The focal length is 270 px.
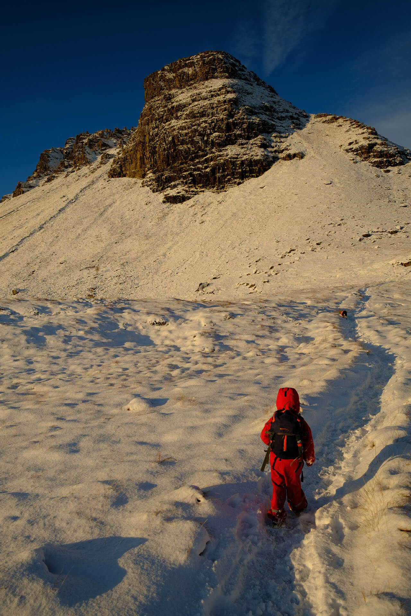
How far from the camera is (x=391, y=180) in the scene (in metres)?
33.3

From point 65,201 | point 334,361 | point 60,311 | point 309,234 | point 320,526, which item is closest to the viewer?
point 320,526

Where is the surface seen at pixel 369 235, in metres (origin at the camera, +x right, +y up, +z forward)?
(13.92, 6.12, 22.80)

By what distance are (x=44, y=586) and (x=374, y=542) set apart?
271cm

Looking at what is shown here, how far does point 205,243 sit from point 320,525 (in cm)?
2909

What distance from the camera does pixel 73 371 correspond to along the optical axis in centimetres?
716

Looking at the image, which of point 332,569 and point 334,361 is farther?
point 334,361

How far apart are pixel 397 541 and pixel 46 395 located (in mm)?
6175

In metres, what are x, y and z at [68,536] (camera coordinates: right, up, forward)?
(-1.29, -2.16, 2.53)

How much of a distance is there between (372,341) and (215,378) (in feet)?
15.8

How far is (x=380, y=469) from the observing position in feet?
10.2

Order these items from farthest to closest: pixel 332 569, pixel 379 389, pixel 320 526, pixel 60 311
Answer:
pixel 60 311 > pixel 379 389 > pixel 320 526 > pixel 332 569

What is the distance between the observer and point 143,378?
6465 millimetres

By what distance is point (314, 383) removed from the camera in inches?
204

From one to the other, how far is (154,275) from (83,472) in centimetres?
2467

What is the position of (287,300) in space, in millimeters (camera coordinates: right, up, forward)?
(3821, 338, 12555)

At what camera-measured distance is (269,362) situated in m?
6.85

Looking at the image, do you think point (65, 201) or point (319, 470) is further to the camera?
point (65, 201)

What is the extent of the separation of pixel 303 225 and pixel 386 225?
705cm

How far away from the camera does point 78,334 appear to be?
30.3ft

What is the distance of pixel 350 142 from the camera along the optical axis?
40281 mm

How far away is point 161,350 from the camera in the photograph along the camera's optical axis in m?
8.66

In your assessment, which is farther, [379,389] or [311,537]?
[379,389]
